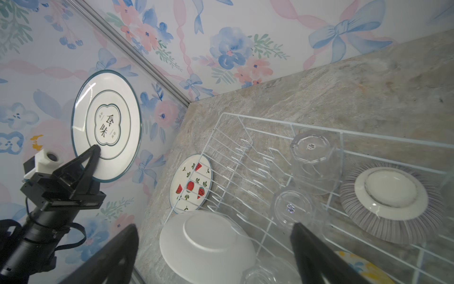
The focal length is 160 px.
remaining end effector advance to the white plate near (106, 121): 211 mm.
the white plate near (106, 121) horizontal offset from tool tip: Left by 190 mm.
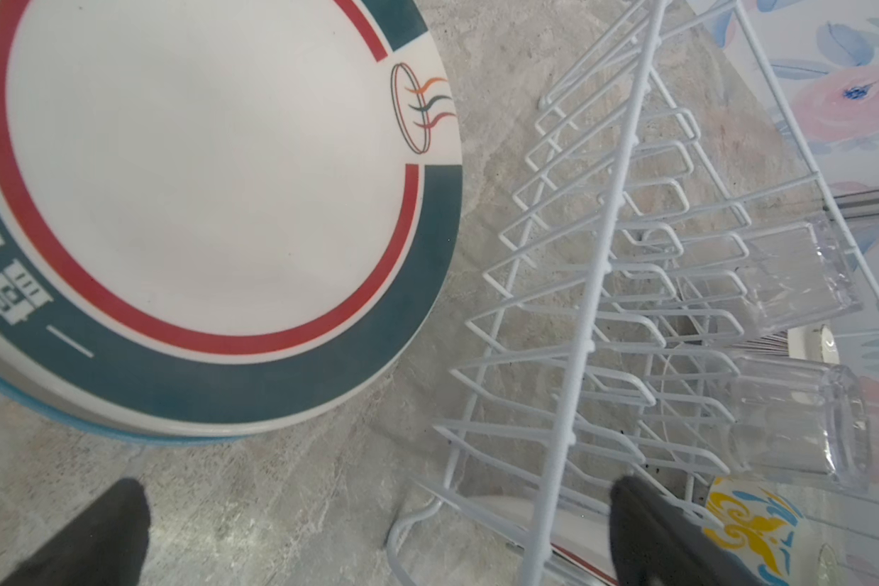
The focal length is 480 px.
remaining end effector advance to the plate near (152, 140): 110 mm.
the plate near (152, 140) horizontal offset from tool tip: Left by 82 mm.
